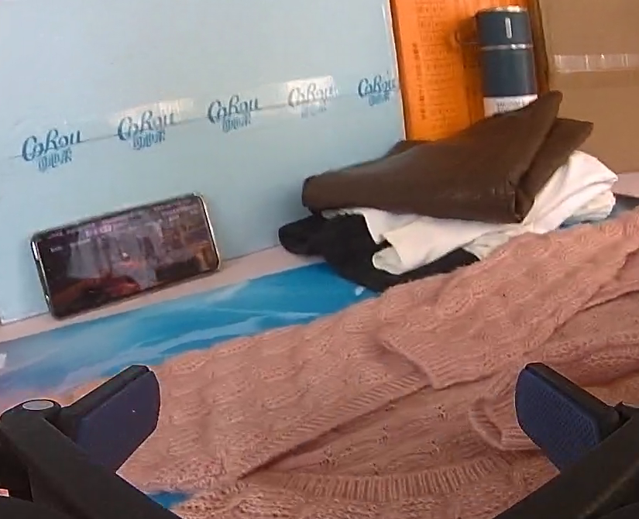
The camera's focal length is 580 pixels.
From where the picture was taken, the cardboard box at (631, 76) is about 0.66 metres away.
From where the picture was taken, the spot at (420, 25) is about 0.64 metres away.
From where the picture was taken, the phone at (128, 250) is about 0.49 metres away.
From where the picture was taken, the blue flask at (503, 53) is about 0.61 metres away.
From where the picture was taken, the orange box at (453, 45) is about 0.66 metres away.
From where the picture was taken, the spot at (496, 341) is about 0.27 metres away.
